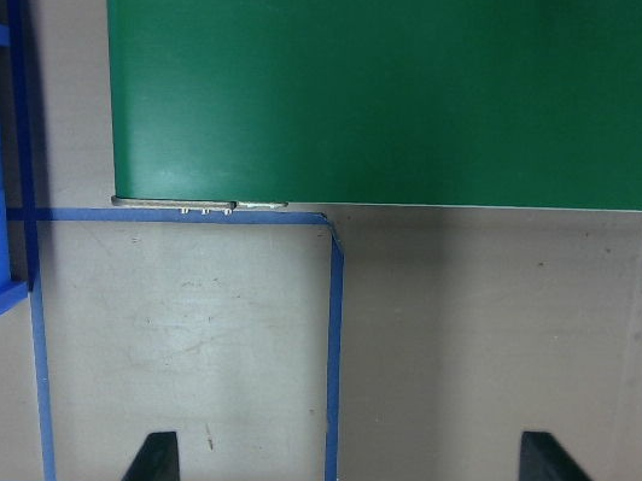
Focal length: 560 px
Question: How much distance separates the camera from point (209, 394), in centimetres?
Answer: 46.3 centimetres

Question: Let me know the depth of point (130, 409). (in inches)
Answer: 18.3 inches

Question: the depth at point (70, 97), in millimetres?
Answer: 415 millimetres

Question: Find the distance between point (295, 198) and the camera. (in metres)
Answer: 0.361 metres

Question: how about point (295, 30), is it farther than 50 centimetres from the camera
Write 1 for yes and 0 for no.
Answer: 0

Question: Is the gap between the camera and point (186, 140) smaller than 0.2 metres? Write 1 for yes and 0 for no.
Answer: 0

